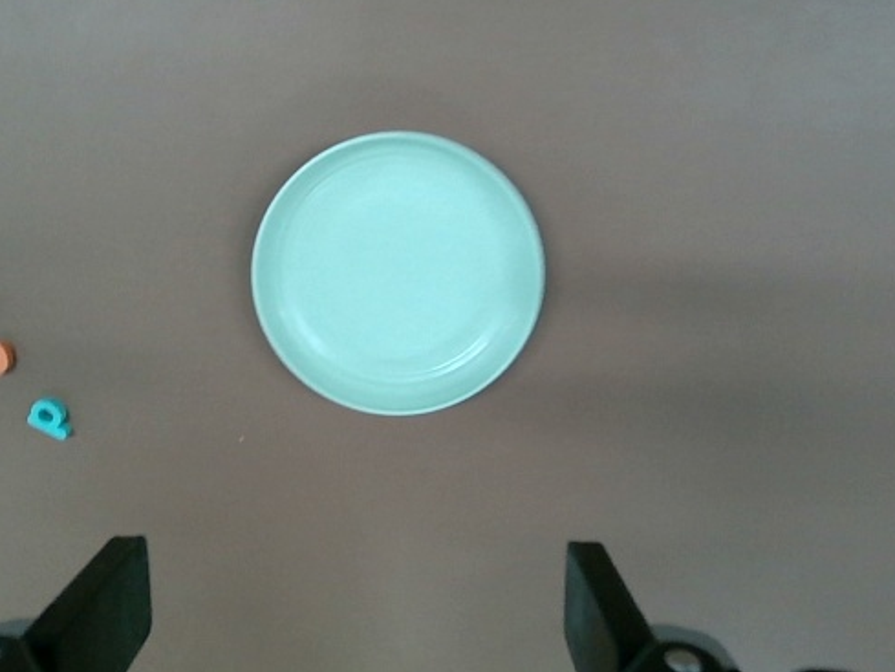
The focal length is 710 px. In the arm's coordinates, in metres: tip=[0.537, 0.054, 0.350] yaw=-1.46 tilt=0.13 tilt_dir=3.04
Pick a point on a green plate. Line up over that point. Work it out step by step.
Green plate: pixel (399, 259)
Spot straight below the gripper: (403, 265)
Offset right in the picture ≈ -0.003 m
Offset up in the picture ≈ 0.004 m
Picture right, in the arm's axes = (cos(yaw), sin(yaw)) = (cos(-1.46), sin(-1.46)) = (0.111, -0.994)
Picture up, in the arm's axes = (-sin(yaw), cos(yaw)) = (0.994, 0.111)
Move = offset right · picture right + offset up · picture up = -0.003 · (0.111, -0.994) + 0.004 · (0.994, 0.111) = (0.004, 0.003) m
New position = tip + move = (0.537, 0.054) + (0.004, 0.003) = (0.541, 0.057) m
Distance to move = √(0.004² + 0.003²) = 0.005 m
Lined up already (within 0.02 m)? 0.005 < 0.02, so yes
